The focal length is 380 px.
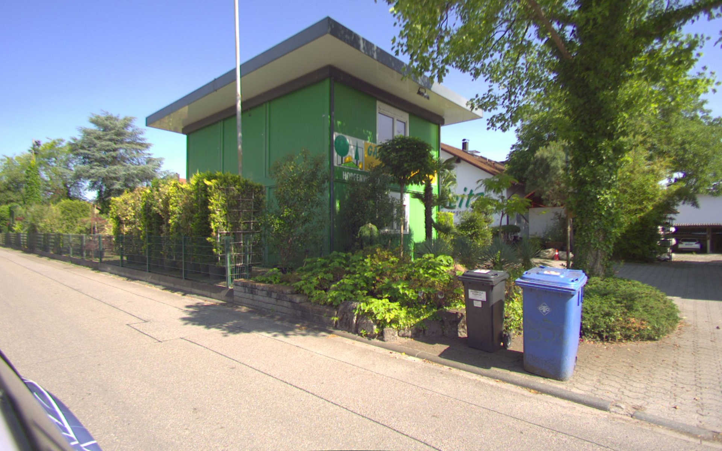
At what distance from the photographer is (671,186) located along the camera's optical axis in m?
16.1

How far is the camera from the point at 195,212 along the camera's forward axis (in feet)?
31.9

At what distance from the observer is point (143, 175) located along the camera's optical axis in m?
51.7

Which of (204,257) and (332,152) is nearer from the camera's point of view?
(204,257)

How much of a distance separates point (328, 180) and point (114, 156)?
52.2 meters

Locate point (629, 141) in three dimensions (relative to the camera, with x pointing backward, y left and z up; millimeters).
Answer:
(-6096, -4459, 1309)

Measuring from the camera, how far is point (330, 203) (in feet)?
33.4

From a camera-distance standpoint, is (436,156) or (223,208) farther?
(436,156)

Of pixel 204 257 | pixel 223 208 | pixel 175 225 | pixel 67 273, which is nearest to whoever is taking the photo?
pixel 223 208

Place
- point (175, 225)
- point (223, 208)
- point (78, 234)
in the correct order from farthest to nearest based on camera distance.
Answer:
point (78, 234), point (175, 225), point (223, 208)

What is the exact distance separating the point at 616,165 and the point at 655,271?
32.9ft

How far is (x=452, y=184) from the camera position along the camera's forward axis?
16.4 m

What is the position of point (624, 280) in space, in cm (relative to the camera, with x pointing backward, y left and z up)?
(-626, -448, -92)

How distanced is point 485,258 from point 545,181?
1207 cm

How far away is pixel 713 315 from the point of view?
22.5 feet

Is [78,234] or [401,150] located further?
[78,234]

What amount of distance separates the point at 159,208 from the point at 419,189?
8498 mm

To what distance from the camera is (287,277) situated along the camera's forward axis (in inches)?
287

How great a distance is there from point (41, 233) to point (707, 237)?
59521 millimetres

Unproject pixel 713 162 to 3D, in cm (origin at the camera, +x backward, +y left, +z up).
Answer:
(-2367, -2257, 380)

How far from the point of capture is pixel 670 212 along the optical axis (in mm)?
15923

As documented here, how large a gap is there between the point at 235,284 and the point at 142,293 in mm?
3308

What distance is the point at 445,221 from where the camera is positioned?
1293 cm
